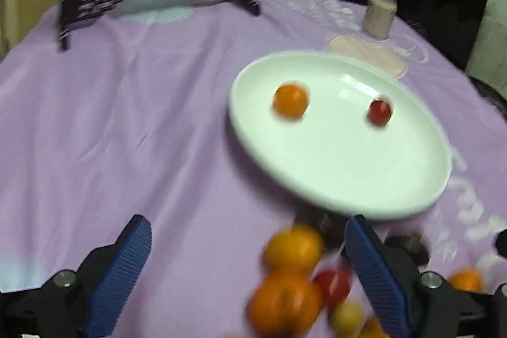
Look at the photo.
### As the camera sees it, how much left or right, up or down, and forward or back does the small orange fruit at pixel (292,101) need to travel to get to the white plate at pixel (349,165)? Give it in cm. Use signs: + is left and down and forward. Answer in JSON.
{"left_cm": -5.6, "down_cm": 6.7, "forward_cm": -2.5}

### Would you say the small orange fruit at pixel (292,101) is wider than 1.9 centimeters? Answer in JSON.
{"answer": true}

